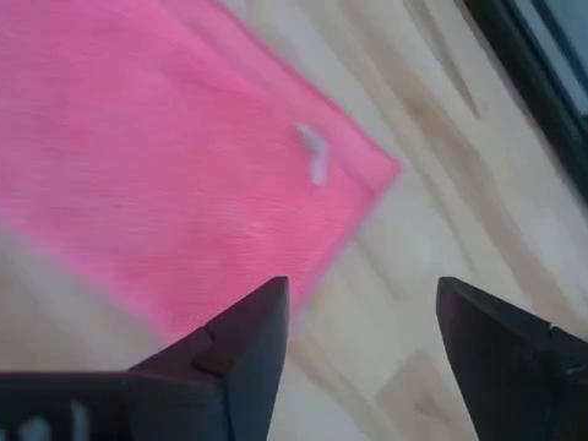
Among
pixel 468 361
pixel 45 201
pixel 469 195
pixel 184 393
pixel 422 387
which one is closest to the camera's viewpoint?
pixel 184 393

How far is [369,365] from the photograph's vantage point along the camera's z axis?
22.6cm

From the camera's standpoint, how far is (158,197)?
0.676 feet

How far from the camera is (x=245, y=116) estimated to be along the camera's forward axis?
22.4 centimetres

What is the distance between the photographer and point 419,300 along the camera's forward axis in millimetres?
240

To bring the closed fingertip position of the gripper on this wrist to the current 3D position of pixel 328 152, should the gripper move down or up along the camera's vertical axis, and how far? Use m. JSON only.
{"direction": "up", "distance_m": 0.059}

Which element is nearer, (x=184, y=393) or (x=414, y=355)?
(x=184, y=393)

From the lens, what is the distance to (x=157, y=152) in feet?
0.69

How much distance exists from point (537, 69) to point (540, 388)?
0.28m

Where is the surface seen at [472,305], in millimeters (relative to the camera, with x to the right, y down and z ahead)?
(38, 18, 82)

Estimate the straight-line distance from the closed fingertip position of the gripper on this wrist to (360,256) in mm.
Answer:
126

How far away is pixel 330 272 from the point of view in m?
0.23

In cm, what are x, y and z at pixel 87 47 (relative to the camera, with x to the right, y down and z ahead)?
(-10.2, -8.6, 20.6)

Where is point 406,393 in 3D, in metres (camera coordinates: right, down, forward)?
(0.067, 0.103, 0.230)

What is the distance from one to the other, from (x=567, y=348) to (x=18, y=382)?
0.243 ft

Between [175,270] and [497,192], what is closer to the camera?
[175,270]

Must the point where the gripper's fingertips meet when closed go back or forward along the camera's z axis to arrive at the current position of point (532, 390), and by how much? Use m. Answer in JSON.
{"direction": "back", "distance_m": 0.045}

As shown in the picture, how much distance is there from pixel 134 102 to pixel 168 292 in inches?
3.84

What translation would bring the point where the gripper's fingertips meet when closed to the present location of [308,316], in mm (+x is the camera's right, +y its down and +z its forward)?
(-12, 34, 112)

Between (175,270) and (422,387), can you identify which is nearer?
(175,270)

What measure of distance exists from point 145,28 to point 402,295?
0.676ft

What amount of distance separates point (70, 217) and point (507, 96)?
0.951ft

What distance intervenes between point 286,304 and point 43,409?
6.5 centimetres

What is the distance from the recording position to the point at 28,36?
0.655 ft

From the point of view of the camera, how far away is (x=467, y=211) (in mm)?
258

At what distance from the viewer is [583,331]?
275 millimetres

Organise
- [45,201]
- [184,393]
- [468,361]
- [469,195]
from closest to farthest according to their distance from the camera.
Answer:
[184,393] < [468,361] < [45,201] < [469,195]
